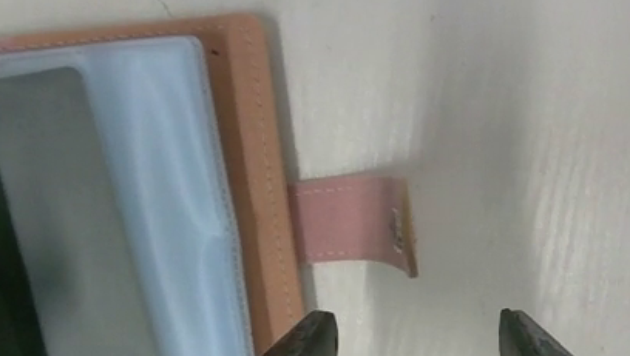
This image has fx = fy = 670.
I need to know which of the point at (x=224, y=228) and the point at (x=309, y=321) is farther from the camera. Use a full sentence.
Seen from the camera, of the point at (x=224, y=228) and the point at (x=309, y=321) the further one is the point at (x=224, y=228).
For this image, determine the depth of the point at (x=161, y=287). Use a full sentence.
The distance from the camera to the point at (x=161, y=287) is 17.7 cm.
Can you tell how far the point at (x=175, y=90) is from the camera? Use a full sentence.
The point at (x=175, y=90) appears at a camera distance of 16.8 cm.
